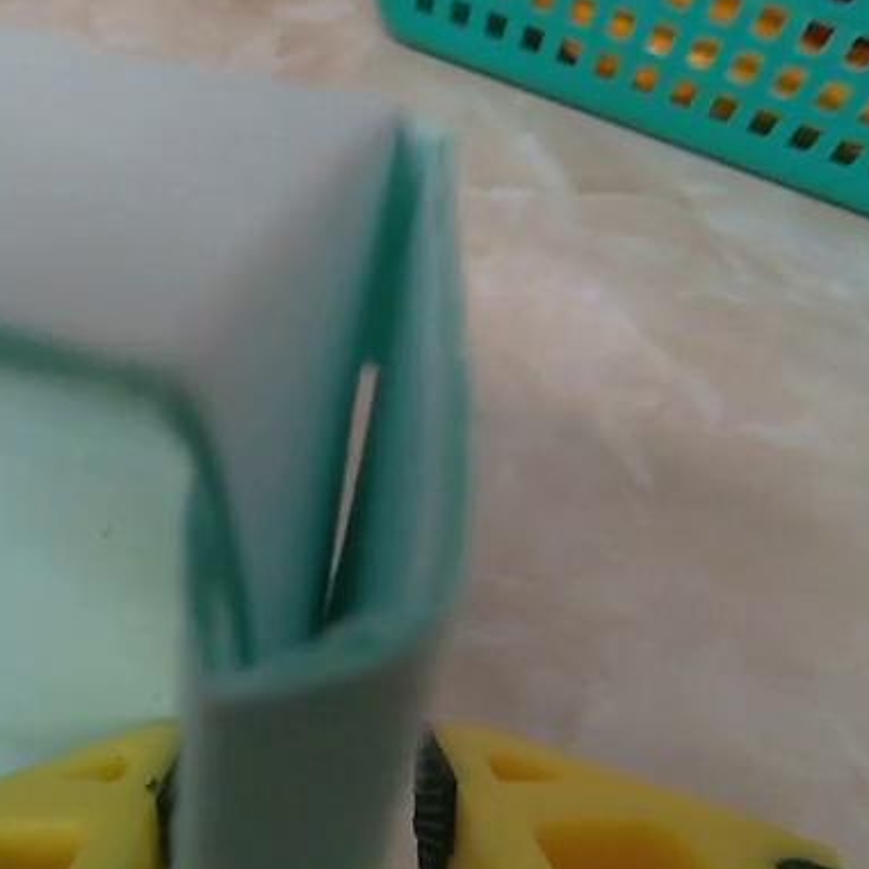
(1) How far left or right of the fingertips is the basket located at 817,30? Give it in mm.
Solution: The TCP must translate sideways to align with the basket located at 817,30, by 117 millimeters right.
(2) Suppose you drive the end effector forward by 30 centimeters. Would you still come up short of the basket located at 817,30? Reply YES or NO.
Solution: NO
